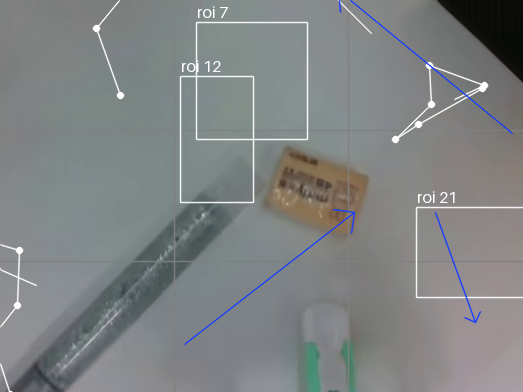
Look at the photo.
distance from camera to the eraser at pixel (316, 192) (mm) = 211
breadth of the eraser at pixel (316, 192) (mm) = 32
